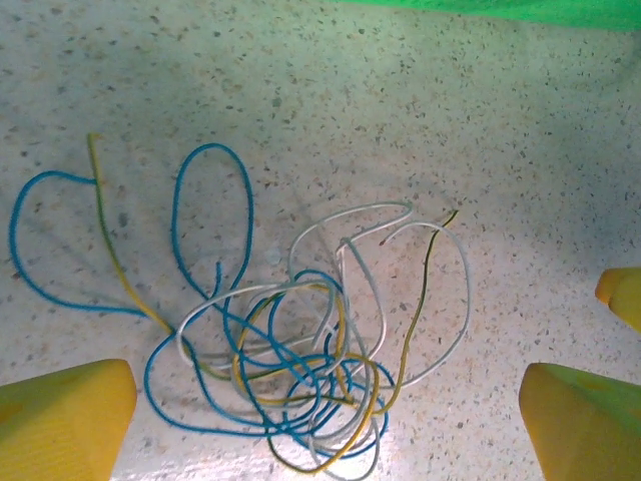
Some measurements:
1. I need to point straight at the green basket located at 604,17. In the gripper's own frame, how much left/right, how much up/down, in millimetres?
164 millimetres to the right, then 86 millimetres up
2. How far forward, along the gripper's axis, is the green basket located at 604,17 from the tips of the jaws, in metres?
~0.201 metres
